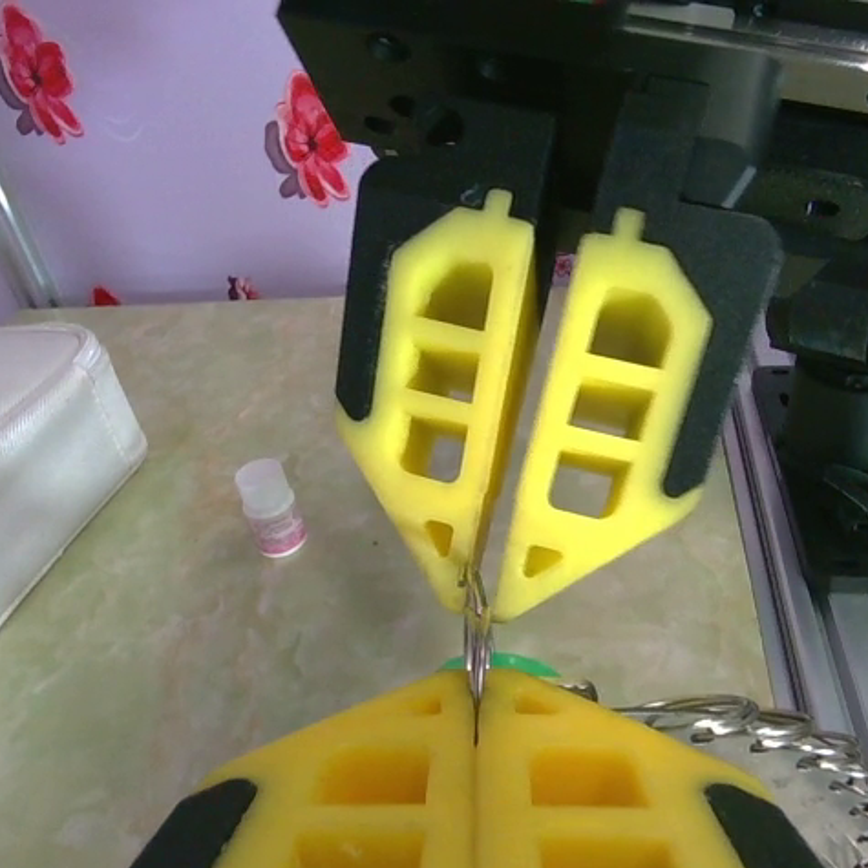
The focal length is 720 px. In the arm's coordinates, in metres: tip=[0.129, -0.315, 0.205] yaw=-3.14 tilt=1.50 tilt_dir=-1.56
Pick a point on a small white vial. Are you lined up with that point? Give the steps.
Small white vial: at (269, 507)
Going straight down, the gripper lands: below the image
Error right in the image ≈ -0.134 m
Error up in the image ≈ 0.234 m
Image right, in the arm's axes = (cos(yaw), sin(yaw)) = (cos(-3.14), sin(-3.14)) = (-1.000, -0.002)
Image up, in the arm's axes = (-sin(yaw), cos(yaw)) = (0.002, -1.000)
Move = error right × image right + error up × image up = -0.134 × (-1.000, -0.002) + 0.234 × (0.002, -1.000) = (0.134, -0.234) m
New position = tip + move = (0.129, -0.315) + (0.134, -0.234) = (0.263, -0.549) m
Length of the move = √(0.134² + (-0.234)²) = 0.270 m
Lined up (within 0.02 m)? 0.270 ≥ 0.02, so no
